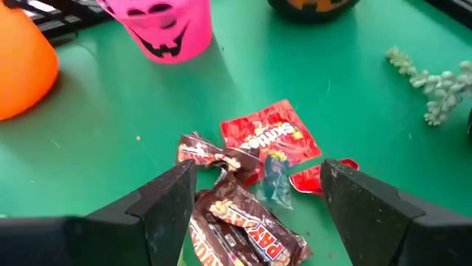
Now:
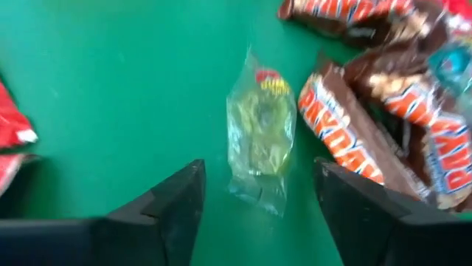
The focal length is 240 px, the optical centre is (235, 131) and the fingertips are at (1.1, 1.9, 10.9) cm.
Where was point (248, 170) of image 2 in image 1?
out of view
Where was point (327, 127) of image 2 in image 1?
[195, 244]
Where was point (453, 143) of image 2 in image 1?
[258, 233]
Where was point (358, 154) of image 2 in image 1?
[211, 256]
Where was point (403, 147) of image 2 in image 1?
[241, 240]
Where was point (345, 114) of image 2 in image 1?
[202, 233]
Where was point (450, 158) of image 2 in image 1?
[262, 241]
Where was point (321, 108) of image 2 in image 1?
[192, 231]
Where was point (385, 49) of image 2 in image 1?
[217, 185]
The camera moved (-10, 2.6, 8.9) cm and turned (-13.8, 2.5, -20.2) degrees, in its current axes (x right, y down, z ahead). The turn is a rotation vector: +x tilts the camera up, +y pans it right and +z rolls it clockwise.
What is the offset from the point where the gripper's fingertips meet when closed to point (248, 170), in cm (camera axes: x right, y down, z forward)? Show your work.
In image 1: out of view, so can't triangulate
Depth by eye ≈ 11.8 cm
Right of the camera = (x - centre x) × depth / focal length = (248 - 235) × 11.8 / 240 = 0.6 cm
Down from the camera = (y - centre y) × depth / focal length = (170 - 131) × 11.8 / 240 = 1.9 cm
Offset = (right, down, depth) - fingertips = (0.6, 1.9, 11.8) - (1.1, 1.9, 10.9) = (-0.5, 0.0, 0.9) cm
Between the fingers? maybe
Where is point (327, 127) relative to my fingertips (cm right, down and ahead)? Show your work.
In image 1: (195, 244)
Lens distortion: small
Corrected for the turn = (195, 244) rotated by (13.8, -2.5, 20.2) degrees = (163, 161)
Disparity in x = 163 - 327 = -164 px
Pixels from centre = 163 - 235 = -72 px
Depth = (focal length × move right - pixels from centre × move ahead) / disparity = (240 × (-10) - (-72) × 8.9) / (-164) = (-2400 - (-640.8)) / (-164) = -1759.2 / (-164) = 10.7 cm
Right of the camera = (x - centre x) × depth / focal length = (327 - 235) × 10.7 / 240 = 4.1 cm
Down from the camera = (y - centre y) × depth / focal length = (127 - 131) × 10.7 / 240 = -0.2 cm
Offset = (right, down, depth) - fingertips = (4.1, -0.2, 10.7) - (1.1, 1.9, 10.9) = (3.0, -2.1, -0.2) cm
Between the fingers? no
